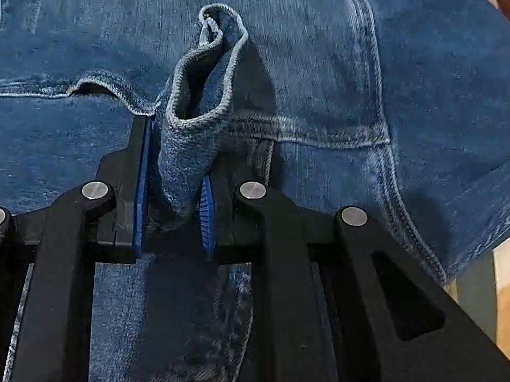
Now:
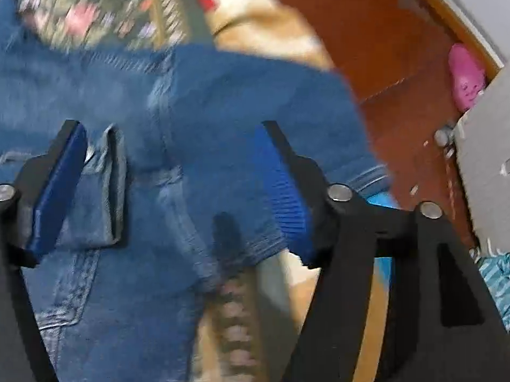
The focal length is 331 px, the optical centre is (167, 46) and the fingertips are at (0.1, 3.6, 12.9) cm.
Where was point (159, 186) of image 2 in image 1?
[361, 149]
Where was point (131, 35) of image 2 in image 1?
out of view
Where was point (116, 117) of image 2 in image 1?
[284, 32]
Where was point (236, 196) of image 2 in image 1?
[458, 169]
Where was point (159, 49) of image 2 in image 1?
out of view
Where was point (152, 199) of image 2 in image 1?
[353, 167]
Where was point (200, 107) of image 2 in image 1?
[408, 36]
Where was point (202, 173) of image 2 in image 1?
[415, 134]
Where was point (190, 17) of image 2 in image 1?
out of view
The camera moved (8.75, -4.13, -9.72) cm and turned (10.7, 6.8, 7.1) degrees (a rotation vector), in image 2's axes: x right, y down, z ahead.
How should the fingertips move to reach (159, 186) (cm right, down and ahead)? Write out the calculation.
Match in image 1: (361, 149)
Lens distortion: too large to triangulate
Depth ≈ 22.8 cm
Right of the camera ≈ -0.5 cm
Down from the camera ≈ 10.4 cm
From the fingertips = (right, down, depth) − fingertips = (-0.5, 10.4, 22.8) − (0.1, 3.6, 12.9) = (-0.6, 6.8, 9.9) cm
Would closing now pinch that exact spot? no
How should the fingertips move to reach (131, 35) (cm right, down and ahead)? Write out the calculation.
Match in image 1: out of view, so can't triangulate
Depth ≈ 35.6 cm
Right of the camera = (x − centre x) × depth / focal length = (131 − 167) × 35.6 / 331 = -3.9 cm
Down from the camera = (y − centre y) × depth / focal length = (35 − 46) × 35.6 / 331 = -1.2 cm
From the fingertips = (right, down, depth) − fingertips = (-3.9, -1.2, 35.6) − (0.1, 3.6, 12.9) = (-4.0, -4.8, 22.7) cm
Would closing now pinch that exact spot? no
